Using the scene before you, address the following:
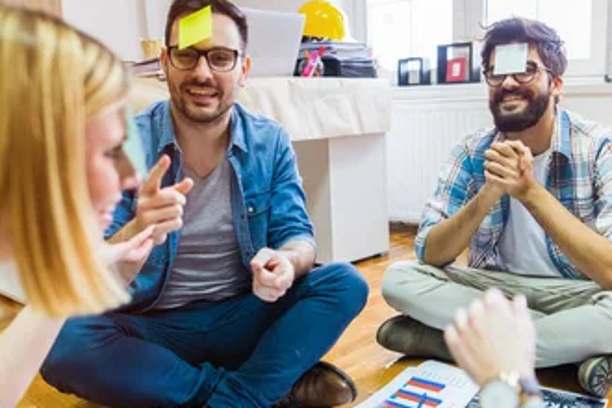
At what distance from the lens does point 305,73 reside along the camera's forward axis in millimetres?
2583

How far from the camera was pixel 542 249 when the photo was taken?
169 cm

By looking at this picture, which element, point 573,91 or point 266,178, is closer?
point 266,178

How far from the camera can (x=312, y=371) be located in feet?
4.75

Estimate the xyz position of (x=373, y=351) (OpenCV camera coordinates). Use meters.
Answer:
(0.19, 0.41, 1.82)

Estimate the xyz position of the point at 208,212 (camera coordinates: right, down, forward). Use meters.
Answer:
(-0.22, 0.02, 1.55)

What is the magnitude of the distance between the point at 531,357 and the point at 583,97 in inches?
100

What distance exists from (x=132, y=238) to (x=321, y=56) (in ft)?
5.77

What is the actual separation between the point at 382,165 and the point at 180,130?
57.8 inches

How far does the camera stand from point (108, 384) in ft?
4.35

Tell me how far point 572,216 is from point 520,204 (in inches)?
9.1

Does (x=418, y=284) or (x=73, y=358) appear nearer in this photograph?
(x=73, y=358)

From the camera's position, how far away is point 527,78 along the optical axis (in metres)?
1.64

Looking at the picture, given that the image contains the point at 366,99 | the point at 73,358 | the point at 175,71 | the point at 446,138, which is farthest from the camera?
the point at 446,138

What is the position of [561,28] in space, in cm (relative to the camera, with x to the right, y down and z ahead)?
(121, -83, 310)

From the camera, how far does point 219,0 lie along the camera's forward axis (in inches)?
62.7

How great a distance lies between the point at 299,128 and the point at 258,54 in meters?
0.30

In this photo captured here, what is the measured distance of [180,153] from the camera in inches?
61.3

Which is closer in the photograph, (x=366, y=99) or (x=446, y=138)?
(x=366, y=99)

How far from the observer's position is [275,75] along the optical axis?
2459 millimetres

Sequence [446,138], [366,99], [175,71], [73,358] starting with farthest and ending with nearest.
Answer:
[446,138], [366,99], [175,71], [73,358]

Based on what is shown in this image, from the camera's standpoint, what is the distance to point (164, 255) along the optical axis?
1.48 m

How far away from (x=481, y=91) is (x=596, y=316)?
184 cm
